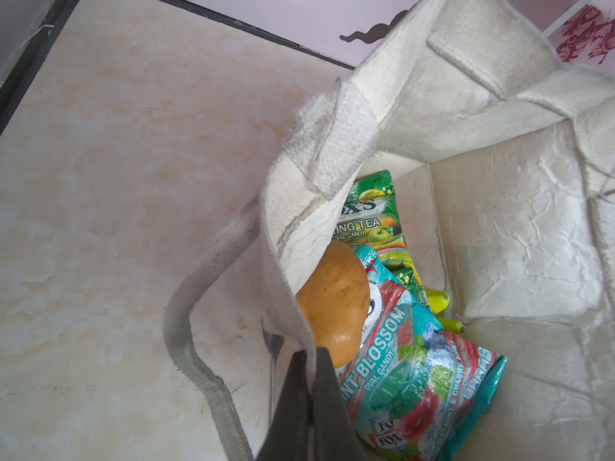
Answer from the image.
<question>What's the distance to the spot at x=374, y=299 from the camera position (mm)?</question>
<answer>227 millimeters.</answer>
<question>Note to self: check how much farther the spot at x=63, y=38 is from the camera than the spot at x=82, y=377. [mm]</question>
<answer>89 millimeters.</answer>
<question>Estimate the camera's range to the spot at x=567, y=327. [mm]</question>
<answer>206 millimeters.</answer>
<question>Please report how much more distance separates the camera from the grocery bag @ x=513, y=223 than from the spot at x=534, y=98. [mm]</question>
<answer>73 millimeters.</answer>
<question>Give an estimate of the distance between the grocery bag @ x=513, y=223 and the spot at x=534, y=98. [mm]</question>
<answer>108 millimeters.</answer>
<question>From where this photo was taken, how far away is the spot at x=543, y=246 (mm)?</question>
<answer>205 millimeters.</answer>
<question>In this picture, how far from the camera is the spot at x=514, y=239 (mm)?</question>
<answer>222 millimeters.</answer>
